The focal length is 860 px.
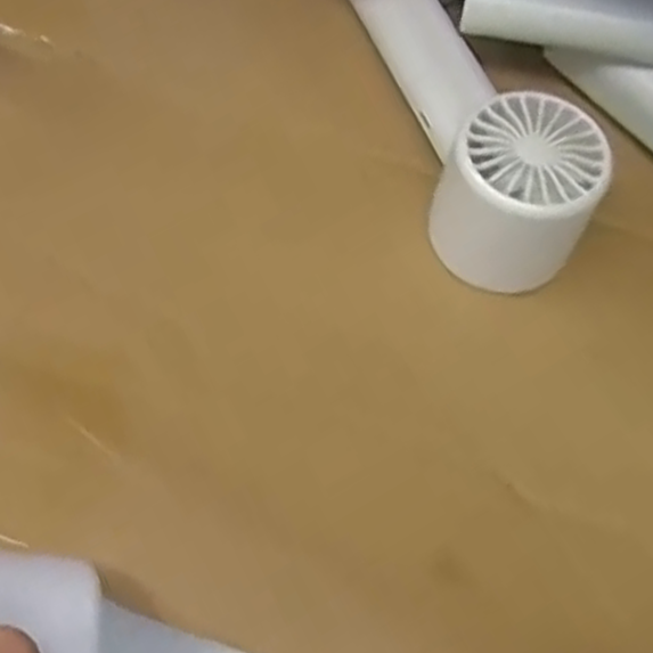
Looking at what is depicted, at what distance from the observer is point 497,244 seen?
1.005ft

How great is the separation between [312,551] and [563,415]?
0.103 m

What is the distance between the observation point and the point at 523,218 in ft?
0.975

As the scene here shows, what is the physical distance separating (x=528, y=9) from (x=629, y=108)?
6.8 cm

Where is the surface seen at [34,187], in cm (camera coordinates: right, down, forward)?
(-12.1, -5.8, 34.5)

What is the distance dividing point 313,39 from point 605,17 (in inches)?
4.72

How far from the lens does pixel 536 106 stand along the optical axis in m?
0.314

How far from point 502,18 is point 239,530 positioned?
8.72 inches

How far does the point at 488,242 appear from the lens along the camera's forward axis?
0.307 metres

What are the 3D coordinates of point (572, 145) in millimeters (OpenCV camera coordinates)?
(86, -65, 306)

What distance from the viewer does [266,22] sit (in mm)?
369

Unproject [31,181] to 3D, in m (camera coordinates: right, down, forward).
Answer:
(-0.123, -0.061, 0.346)

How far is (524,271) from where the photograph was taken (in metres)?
0.330

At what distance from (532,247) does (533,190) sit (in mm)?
23

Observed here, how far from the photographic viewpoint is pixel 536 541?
1.008ft

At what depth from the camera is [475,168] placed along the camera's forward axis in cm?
30.1

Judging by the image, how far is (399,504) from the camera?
308 millimetres
